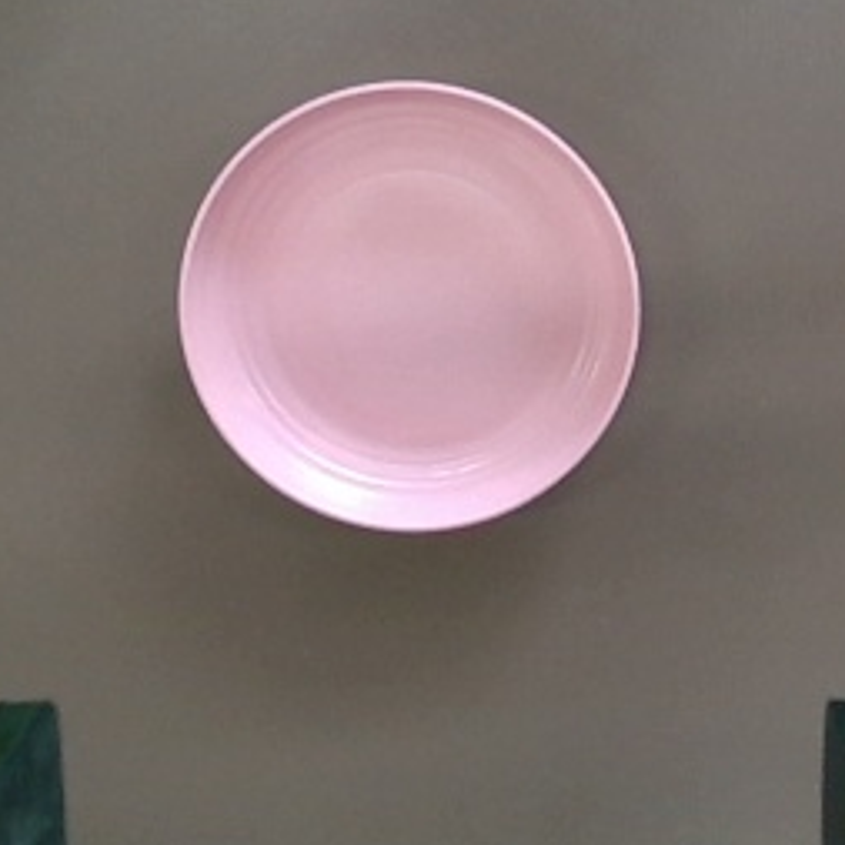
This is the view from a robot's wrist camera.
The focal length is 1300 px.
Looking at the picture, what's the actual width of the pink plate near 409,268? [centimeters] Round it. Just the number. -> 20
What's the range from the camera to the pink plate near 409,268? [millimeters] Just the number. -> 578
